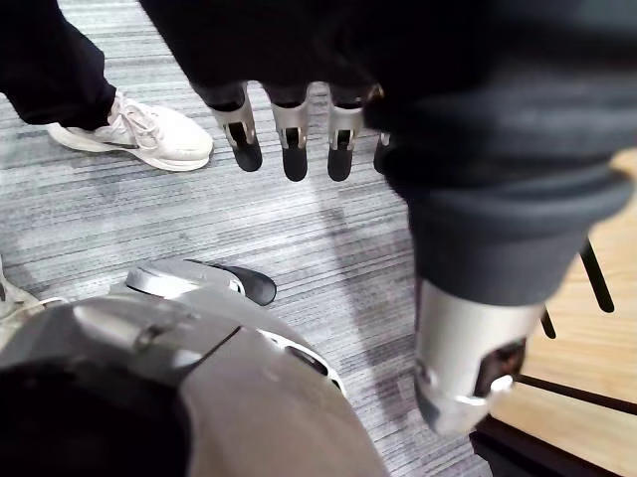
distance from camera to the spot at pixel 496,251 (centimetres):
5.8
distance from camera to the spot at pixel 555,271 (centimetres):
6.2
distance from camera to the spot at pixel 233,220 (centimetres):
60.8
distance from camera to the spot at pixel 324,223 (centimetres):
66.3
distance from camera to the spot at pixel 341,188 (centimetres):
69.2
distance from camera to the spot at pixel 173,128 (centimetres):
56.0
